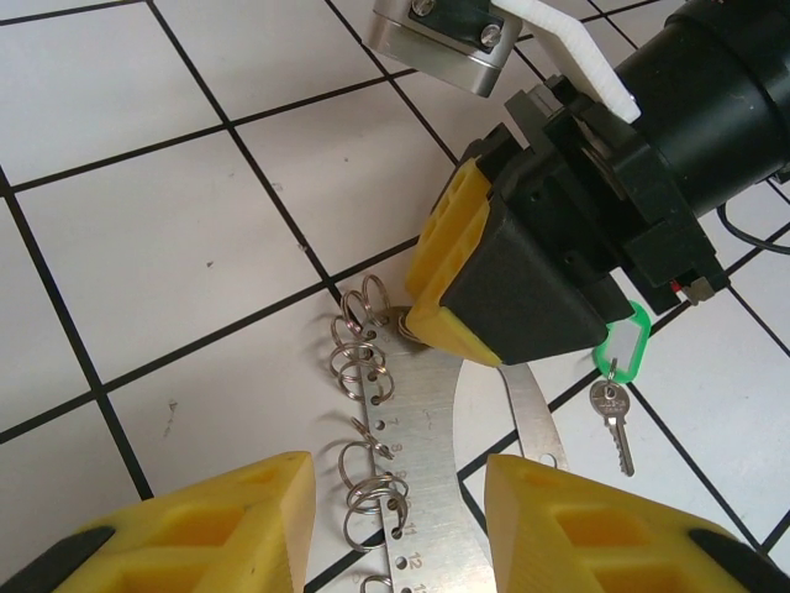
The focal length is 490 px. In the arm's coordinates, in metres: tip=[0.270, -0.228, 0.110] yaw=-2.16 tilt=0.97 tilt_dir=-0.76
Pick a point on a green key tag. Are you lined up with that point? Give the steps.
Green key tag: pixel (630, 334)
Where the gripper would land if lowered straight down: (333, 514)
Error right in the picture ≈ 0.143 m
Error up in the picture ≈ 0.085 m
Picture right, in the arm's axes = (cos(yaw), sin(yaw)) = (cos(-2.16), sin(-2.16)) = (-0.556, -0.831)
Picture up, in the arm's axes = (-sin(yaw), cos(yaw)) = (0.831, -0.556)
Move = error right * picture right + error up * picture up = 0.143 * (-0.556, -0.831) + 0.085 * (0.831, -0.556) = (-0.009, -0.166) m
Target = tip + move = (0.270, -0.228) + (-0.009, -0.166) = (0.261, -0.394) m
Distance to move = sqrt((-0.009)^2 + (-0.166)^2) = 0.166 m
Lined up (within 0.02 m)? 0.166 >= 0.02, so no
